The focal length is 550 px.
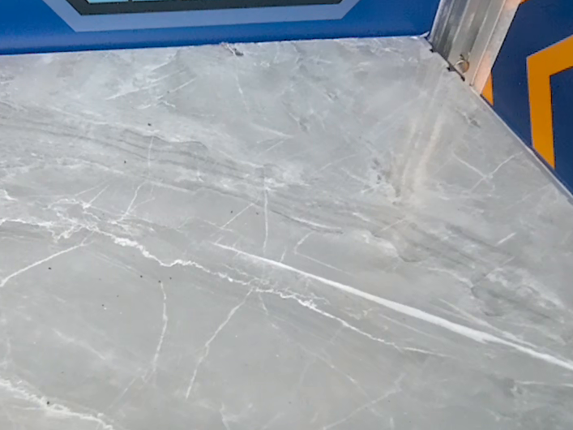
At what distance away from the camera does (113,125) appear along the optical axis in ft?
1.060

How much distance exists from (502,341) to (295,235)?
0.326ft

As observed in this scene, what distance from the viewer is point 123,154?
0.305m

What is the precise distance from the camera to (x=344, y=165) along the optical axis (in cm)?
32.5

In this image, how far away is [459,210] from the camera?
1.014 feet

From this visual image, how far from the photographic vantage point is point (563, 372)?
0.240m

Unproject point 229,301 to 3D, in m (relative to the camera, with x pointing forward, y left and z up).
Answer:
(0.239, 0.026, -0.036)

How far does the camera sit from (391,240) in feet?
0.932

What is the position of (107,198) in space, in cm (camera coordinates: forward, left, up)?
(27.6, 9.5, 0.8)

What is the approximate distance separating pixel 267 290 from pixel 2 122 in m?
0.194

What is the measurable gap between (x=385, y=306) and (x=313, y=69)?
0.201 meters

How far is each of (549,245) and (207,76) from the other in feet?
0.734

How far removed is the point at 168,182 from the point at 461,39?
30.1 cm

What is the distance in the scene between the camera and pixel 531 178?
0.339 meters

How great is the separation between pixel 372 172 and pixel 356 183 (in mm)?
15

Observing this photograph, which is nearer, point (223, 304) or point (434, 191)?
point (223, 304)

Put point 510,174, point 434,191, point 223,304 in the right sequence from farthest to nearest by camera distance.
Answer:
point 510,174 > point 434,191 > point 223,304

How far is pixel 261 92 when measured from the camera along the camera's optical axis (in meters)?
0.373

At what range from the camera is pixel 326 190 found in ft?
1.004

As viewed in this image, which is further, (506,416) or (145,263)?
(145,263)

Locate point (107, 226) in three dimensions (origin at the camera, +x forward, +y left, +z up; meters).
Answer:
(0.261, 0.090, -0.005)

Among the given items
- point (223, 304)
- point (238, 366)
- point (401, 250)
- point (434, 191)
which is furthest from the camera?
point (434, 191)
